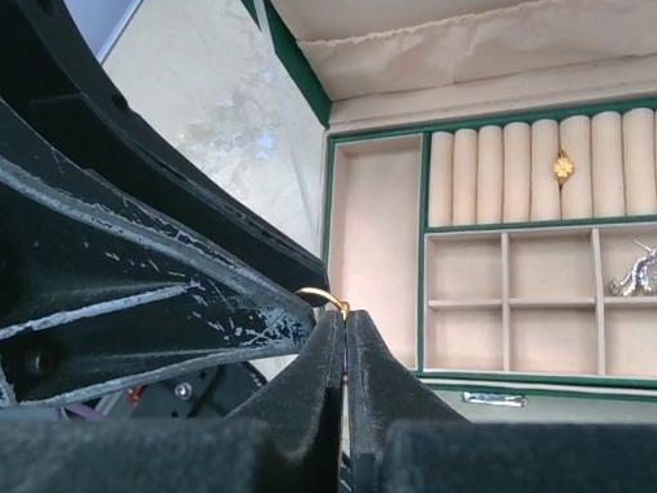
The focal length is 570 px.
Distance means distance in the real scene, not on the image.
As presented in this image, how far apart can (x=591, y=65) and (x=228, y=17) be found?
13.45 inches

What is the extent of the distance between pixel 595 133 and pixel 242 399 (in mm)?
309

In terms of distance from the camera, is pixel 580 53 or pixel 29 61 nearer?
pixel 29 61

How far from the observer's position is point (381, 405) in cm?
8.3

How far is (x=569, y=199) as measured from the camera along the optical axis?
1.024 feet

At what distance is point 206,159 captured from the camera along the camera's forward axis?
0.508m

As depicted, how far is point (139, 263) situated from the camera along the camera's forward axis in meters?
0.141

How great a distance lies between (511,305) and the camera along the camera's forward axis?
12.48 inches

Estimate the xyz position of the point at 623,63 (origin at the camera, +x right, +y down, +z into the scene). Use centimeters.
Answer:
(16.6, -10.3, 31.1)

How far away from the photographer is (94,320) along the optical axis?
0.149 m

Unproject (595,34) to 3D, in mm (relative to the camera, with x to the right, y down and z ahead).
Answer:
(143, -113, 299)

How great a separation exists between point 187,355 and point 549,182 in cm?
24.4

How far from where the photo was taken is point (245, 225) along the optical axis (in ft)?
0.530

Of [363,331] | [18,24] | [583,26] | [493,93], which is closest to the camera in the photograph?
[363,331]

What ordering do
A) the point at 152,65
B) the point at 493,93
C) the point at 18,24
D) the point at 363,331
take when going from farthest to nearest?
1. the point at 152,65
2. the point at 493,93
3. the point at 18,24
4. the point at 363,331

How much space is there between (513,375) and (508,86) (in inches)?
6.71

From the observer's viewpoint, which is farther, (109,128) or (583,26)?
(583,26)

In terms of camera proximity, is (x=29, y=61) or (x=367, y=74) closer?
(x=29, y=61)

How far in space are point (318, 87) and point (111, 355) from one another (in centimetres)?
26.7

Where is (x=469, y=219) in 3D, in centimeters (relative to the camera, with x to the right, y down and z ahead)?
(8.4, -1.6, 33.4)

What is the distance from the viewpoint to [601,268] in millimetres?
296

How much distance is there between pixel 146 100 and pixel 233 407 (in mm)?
309

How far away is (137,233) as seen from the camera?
134 mm
